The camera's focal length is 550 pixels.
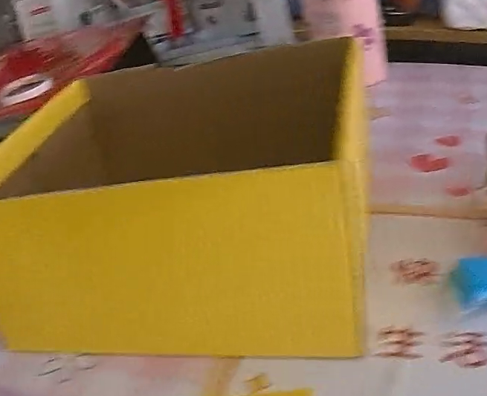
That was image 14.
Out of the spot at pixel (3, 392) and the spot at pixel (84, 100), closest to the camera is the spot at pixel (3, 392).
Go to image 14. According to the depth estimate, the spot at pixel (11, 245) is 30 centimetres from the camera.
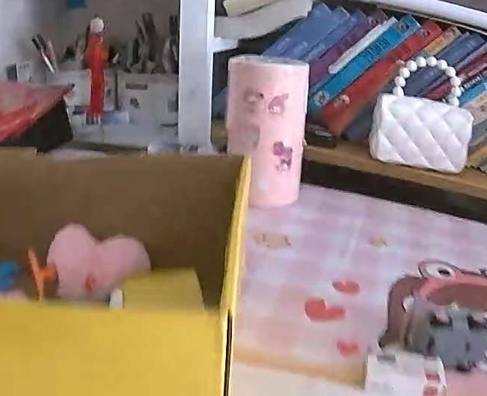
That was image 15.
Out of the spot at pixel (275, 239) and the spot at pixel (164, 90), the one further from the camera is the spot at pixel (164, 90).
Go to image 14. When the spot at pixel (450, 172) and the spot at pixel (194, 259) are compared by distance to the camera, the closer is the spot at pixel (194, 259).
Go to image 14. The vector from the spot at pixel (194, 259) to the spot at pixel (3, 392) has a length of 17 centimetres.
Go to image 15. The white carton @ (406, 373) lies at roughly 34 centimetres from the camera.
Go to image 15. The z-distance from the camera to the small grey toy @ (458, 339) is 36 centimetres.
